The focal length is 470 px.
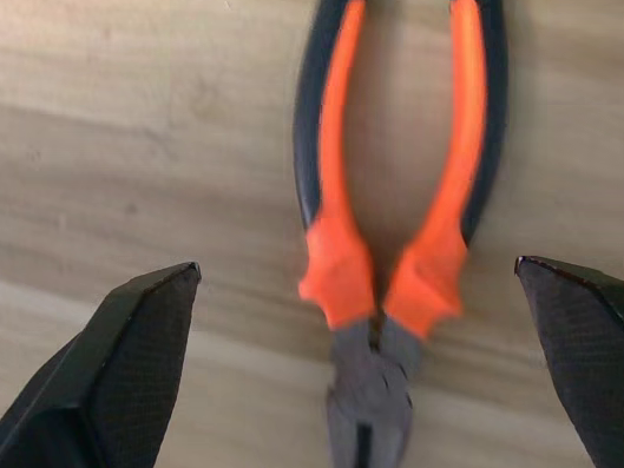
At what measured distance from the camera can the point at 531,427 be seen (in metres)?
0.138

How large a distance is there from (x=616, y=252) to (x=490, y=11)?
0.252ft

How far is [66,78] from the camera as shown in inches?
5.95

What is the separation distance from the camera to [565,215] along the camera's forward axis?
0.132 metres

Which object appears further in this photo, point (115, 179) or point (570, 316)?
point (115, 179)

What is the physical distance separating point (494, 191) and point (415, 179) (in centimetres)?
2.3

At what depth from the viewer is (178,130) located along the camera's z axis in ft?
0.483

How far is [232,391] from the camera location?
0.498ft

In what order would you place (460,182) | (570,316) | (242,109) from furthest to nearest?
(242,109) > (460,182) > (570,316)

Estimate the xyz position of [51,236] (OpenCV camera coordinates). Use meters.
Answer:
(-0.088, 0.001, 0.157)

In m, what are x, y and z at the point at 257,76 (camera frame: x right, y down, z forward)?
(-0.017, -0.048, 0.143)

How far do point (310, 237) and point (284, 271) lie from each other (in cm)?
2.2

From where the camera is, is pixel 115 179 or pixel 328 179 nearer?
pixel 328 179

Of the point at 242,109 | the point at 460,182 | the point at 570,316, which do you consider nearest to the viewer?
the point at 570,316

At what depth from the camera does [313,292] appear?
132 millimetres

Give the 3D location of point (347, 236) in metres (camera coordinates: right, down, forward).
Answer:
(0.010, 0.001, 0.128)

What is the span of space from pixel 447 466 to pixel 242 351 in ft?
0.240

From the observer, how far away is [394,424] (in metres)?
0.130

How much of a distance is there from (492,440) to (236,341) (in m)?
0.085

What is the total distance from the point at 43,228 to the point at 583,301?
159mm

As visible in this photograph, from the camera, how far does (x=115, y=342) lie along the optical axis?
0.067 metres

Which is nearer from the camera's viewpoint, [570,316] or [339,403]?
[570,316]

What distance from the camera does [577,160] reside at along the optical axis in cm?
13.2
